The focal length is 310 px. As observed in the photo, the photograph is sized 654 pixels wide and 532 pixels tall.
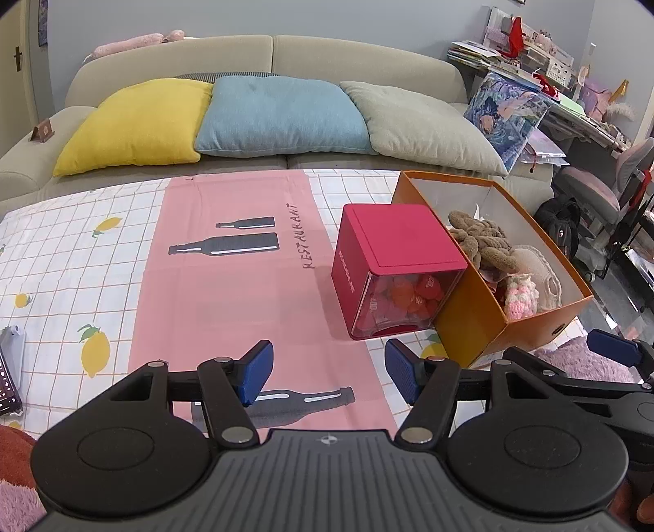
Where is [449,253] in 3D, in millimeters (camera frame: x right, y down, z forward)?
(139, -24, 330)

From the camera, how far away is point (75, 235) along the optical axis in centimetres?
43.6

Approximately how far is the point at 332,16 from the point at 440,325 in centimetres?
151.2

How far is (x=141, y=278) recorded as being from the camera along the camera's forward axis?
396mm

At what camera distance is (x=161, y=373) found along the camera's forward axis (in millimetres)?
83

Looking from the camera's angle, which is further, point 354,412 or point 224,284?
point 224,284

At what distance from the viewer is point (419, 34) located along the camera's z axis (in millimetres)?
1219

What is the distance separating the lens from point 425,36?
4.030 feet

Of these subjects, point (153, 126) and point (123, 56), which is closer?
point (153, 126)

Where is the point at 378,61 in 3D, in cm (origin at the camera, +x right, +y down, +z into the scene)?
(23.5, -100.0, 117.0)

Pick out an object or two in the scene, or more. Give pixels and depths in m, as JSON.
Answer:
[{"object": "table", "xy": [82, 262], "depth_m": 0.396}]

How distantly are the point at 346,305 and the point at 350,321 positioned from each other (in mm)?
25

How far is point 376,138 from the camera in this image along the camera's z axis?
0.70 metres

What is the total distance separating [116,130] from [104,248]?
36.2 centimetres

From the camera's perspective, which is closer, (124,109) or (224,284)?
(224,284)

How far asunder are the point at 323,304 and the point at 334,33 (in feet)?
4.75

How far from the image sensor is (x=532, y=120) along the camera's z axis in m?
0.77

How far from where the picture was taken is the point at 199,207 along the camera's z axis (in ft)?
1.73
